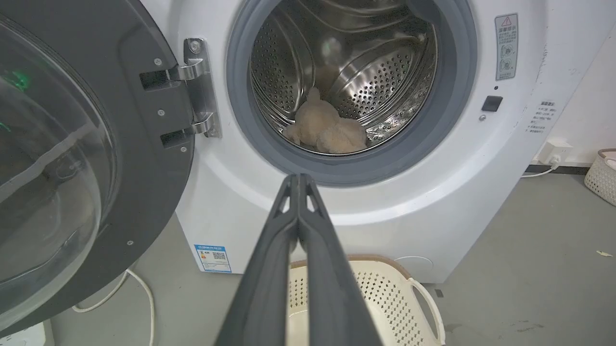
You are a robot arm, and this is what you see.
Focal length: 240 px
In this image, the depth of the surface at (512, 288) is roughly 589 millimeters.
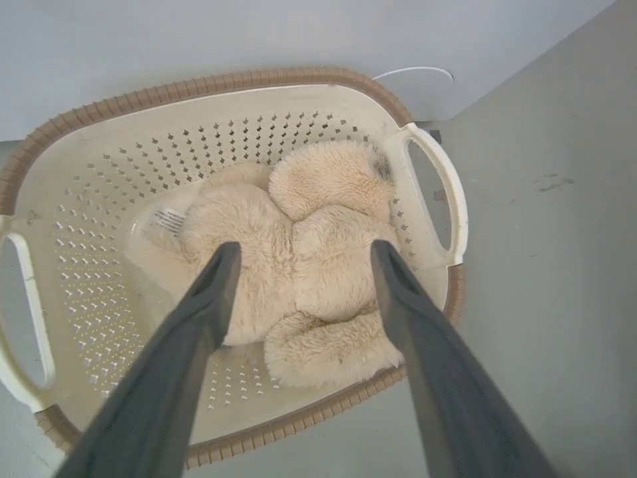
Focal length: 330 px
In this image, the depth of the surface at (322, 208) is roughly 284 millimeters.
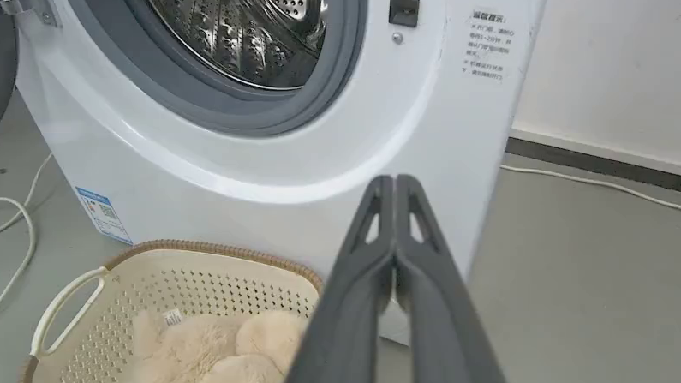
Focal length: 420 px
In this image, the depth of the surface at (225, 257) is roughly 571 millimeters.
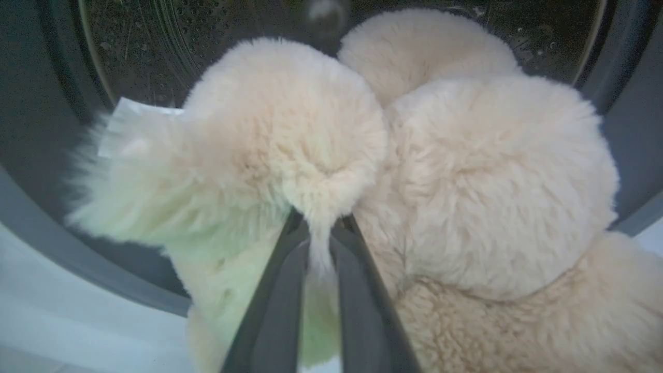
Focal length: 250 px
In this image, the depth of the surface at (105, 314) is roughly 168 millimeters.
